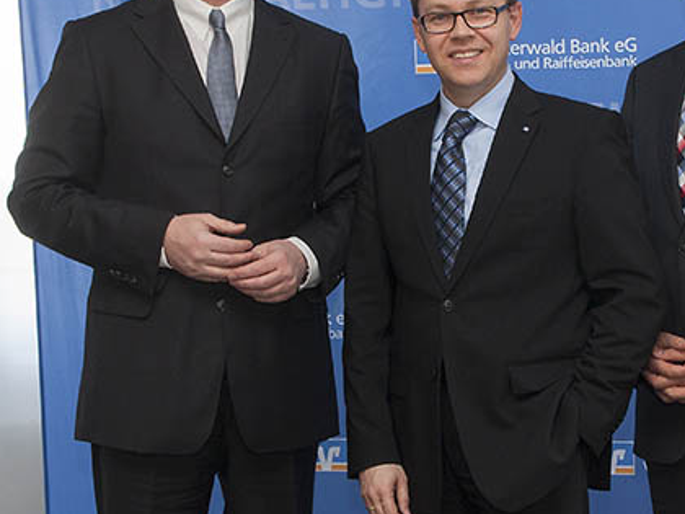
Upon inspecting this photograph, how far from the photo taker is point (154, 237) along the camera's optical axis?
1.86 meters

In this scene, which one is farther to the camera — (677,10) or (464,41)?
(677,10)

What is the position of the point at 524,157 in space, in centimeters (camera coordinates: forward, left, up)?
(180, -32, 18)

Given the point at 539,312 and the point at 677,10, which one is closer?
the point at 539,312

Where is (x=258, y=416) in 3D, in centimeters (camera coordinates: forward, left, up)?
(194, 15, -30)

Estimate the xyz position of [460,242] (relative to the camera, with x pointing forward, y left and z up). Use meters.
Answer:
(1.81, -0.21, 0.03)

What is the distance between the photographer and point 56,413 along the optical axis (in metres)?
3.02

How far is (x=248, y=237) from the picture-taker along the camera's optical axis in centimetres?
195

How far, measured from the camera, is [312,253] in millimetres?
1919

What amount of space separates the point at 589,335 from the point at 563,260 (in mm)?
141

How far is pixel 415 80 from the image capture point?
291cm

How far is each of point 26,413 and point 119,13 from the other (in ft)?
8.55

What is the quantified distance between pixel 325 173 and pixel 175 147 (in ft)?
0.97

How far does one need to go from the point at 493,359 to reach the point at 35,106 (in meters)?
1.00

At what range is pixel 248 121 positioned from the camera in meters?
1.94

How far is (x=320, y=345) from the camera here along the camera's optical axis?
205 cm

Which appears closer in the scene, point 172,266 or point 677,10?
point 172,266

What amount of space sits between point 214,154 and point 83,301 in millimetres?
1216

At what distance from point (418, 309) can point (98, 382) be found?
622 mm

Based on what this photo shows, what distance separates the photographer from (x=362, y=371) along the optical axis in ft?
6.20

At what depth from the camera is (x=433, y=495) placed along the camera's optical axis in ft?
5.98
